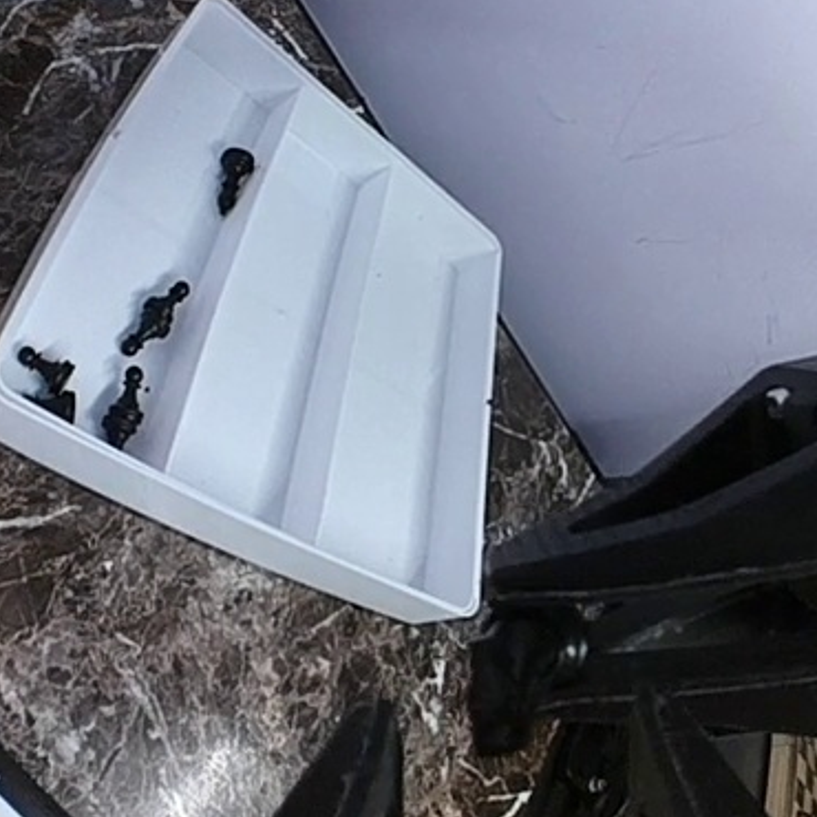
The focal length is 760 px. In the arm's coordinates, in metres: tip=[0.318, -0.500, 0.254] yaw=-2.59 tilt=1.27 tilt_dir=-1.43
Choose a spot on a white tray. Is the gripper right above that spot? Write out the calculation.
White tray: at (312, 438)
Where the gripper would land: (5, 724)
Error right in the picture ≈ 0.112 m
Error up in the picture ≈ 0.169 m
Picture right, in the arm's axes = (cos(yaw), sin(yaw)) = (cos(-2.59), sin(-2.59)) = (-0.852, -0.524)
Picture up, in the arm's axes = (-sin(yaw), cos(yaw)) = (0.524, -0.852)
Move = error right × picture right + error up × picture up = 0.112 × (-0.852, -0.524) + 0.169 × (0.524, -0.852) = (-0.007, -0.203) m
New position = tip + move = (0.318, -0.500) + (-0.007, -0.203) = (0.311, -0.703) m
Distance to move = √((-0.007)² + (-0.203)²) = 0.203 m
Lined up (within 0.02 m)? 0.203 ≥ 0.02, so no
